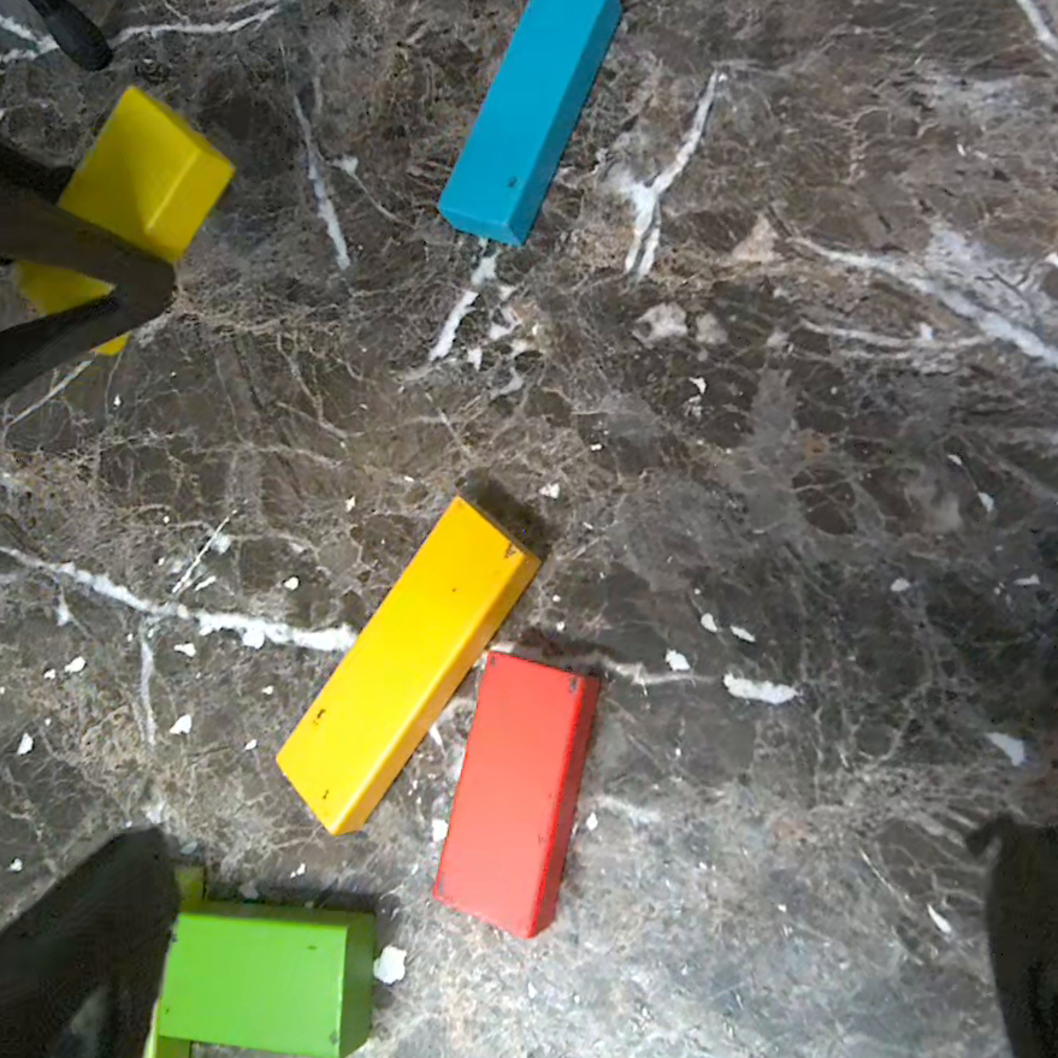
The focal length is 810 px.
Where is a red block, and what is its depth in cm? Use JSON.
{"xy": [532, 717], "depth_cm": 21.5}
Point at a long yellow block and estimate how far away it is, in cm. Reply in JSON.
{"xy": [451, 597], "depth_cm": 23.2}
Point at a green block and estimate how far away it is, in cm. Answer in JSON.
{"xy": [267, 983], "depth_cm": 22.0}
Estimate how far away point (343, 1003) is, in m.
0.21
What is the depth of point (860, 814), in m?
0.20
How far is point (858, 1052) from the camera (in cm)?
18.4
